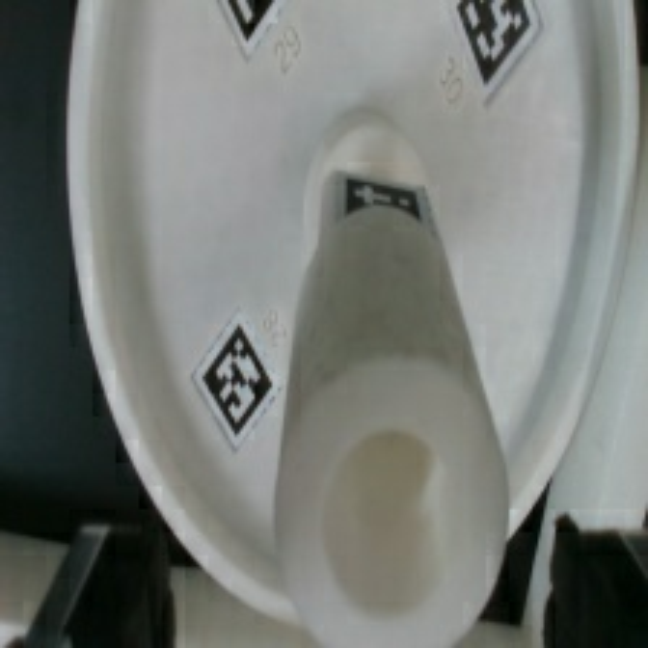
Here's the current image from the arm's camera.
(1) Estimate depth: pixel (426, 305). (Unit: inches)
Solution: 3.4 in.
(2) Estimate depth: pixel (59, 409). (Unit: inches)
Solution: 7.2 in.
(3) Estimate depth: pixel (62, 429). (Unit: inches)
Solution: 7.3 in.
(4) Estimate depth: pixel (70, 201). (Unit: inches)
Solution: 6.1 in.
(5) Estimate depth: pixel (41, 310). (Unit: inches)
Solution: 6.9 in.
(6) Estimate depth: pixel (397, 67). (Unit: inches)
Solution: 6.6 in.
